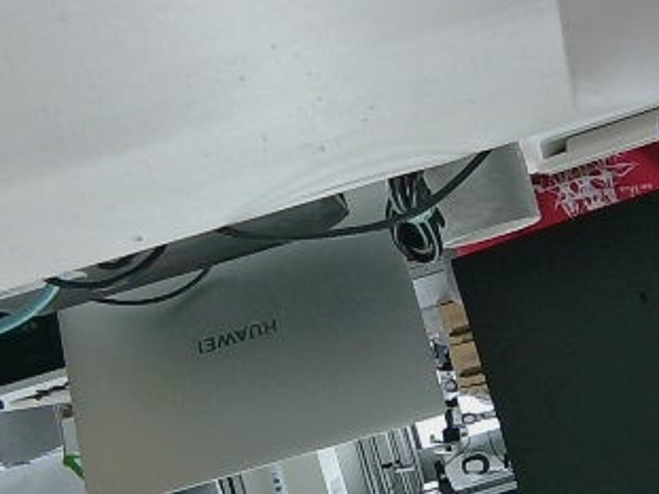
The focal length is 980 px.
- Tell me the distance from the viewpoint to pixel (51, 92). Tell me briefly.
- Pixel (51, 92) sits about 0.261 metres away.
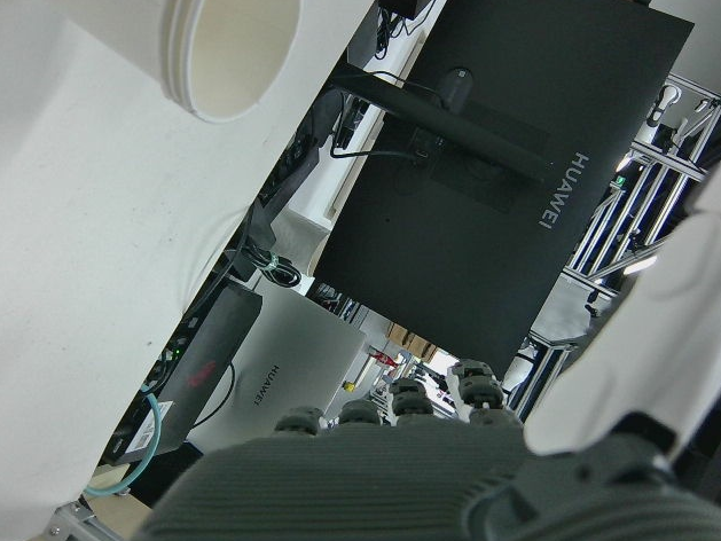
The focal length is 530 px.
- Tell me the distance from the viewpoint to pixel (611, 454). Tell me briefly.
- Pixel (611, 454) sits about 0.070 metres away.
